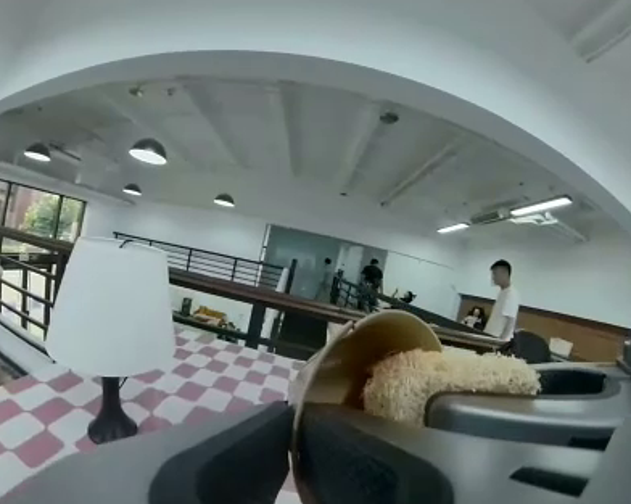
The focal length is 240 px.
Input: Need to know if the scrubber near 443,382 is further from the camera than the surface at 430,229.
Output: no
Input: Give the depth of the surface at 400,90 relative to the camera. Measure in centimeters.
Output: 119.0 centimeters from the camera.
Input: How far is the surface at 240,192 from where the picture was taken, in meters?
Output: Roughly 6.648 meters from the viewpoint.
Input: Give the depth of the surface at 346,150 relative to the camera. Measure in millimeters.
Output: 4891 millimeters, roughly.
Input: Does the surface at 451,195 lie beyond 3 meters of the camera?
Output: yes
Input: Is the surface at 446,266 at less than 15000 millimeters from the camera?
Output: yes
